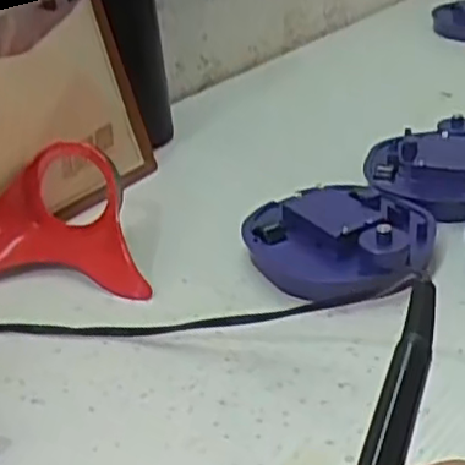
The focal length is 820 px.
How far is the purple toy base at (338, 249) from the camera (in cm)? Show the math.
Opposite edges: (250, 258), (436, 225)
Physical span ≈ 10.9 cm
Apparent span = √((436 − 250)² + (258 − 225)²) = 189 px
Distance = focal length × physical span / apparent span = 820 × 10.9 / 189 = 47.3 cm
